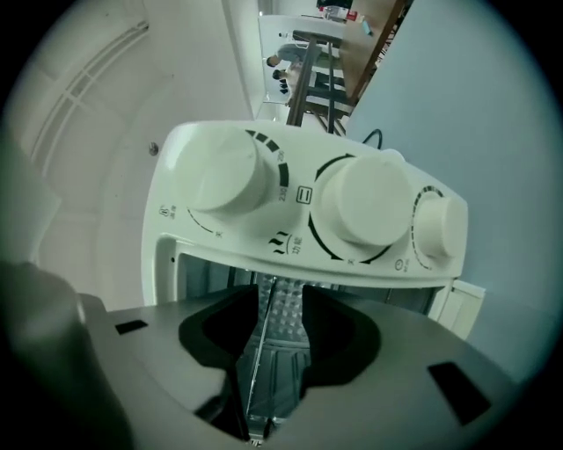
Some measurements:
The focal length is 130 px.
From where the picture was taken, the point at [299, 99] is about 595 mm away.
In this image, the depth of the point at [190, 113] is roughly 2110 mm.
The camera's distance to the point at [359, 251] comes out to 56 mm.
